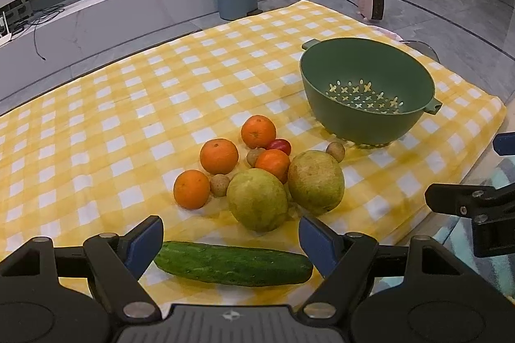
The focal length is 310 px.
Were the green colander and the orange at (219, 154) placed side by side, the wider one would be the green colander.
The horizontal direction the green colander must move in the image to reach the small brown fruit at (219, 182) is left.
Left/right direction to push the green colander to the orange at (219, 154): left.
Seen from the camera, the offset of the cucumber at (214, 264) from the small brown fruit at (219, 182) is 2 millimeters left, 67 millimeters down and 86 millimeters back.
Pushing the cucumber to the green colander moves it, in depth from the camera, farther
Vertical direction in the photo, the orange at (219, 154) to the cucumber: down.
